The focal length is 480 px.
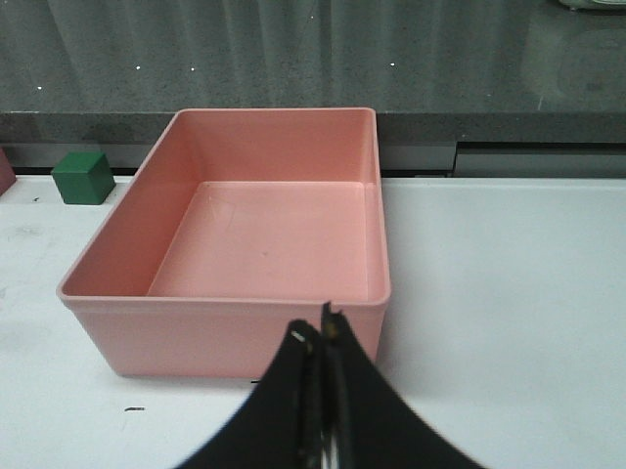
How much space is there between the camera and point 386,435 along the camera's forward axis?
0.224 ft

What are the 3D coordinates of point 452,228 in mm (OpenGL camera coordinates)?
(161, -6, -546)

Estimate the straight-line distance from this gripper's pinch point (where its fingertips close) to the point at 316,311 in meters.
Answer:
0.22

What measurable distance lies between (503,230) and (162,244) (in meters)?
0.37

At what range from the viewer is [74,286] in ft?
1.20

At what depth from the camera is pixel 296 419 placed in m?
0.07

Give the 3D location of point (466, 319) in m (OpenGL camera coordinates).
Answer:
(0.143, -0.088, -0.442)

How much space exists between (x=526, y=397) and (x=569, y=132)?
337 mm

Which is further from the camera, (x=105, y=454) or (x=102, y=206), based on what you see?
(x=102, y=206)

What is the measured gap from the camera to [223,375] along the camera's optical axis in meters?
0.40

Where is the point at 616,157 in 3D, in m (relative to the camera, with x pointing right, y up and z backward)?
(0.377, 0.080, -0.596)

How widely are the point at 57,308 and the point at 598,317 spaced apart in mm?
508

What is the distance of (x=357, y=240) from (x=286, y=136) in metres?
0.16

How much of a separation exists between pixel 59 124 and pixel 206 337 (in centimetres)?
41.5

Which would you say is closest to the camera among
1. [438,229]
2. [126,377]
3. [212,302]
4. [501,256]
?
[212,302]

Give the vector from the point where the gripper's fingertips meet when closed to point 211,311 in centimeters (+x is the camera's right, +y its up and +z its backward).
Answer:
(-7.2, -3.0, -22.4)

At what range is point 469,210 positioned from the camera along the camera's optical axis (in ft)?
1.87

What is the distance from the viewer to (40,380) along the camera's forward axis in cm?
41.1

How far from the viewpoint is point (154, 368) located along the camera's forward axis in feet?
1.30

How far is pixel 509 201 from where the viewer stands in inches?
22.90

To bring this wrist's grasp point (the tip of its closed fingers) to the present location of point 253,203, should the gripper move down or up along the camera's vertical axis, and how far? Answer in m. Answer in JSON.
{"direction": "up", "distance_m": 0.056}

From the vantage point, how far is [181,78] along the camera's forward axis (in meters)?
0.69

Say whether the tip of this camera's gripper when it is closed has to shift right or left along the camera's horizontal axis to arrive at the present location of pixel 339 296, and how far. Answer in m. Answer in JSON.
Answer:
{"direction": "right", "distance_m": 0.026}

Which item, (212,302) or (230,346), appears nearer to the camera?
(212,302)

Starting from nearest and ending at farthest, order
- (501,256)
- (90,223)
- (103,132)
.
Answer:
1. (501,256)
2. (90,223)
3. (103,132)

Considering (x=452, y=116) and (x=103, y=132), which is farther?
(x=103, y=132)

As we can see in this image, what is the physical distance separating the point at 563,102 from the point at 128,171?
56.0 cm
